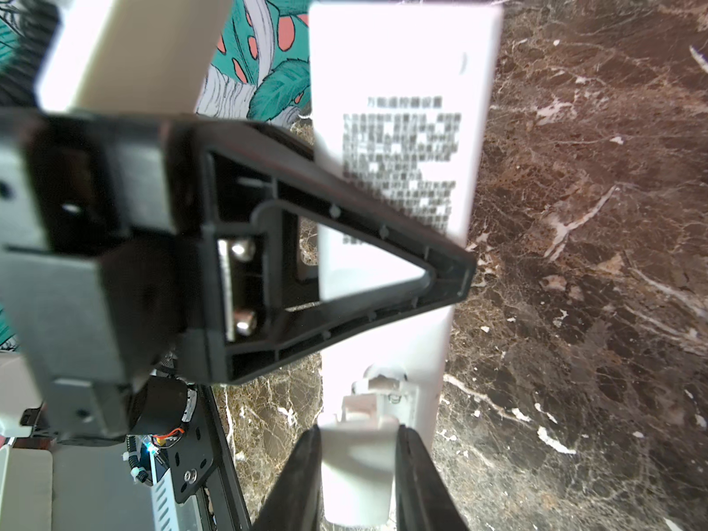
The actual distance between pixel column 419, row 261 and pixel column 385, row 55 is close to 5.1 cm.
Looking through the camera, pixel column 385, row 55 is about 7.6 cm away.
Of pixel column 596, row 331 and pixel column 440, row 201, the more remote from the camera is pixel column 596, row 331.
The camera is separated from pixel column 358, row 201 by 7.6 cm.
Given pixel column 361, row 357 and pixel column 601, row 464, the farther one from the lens is pixel column 601, row 464.
Pixel column 419, row 261 appears at a camera distance of 8.6 cm.
In the real scene, pixel column 358, row 201 and pixel column 440, row 201 are separated by 2.7 cm, point to point.
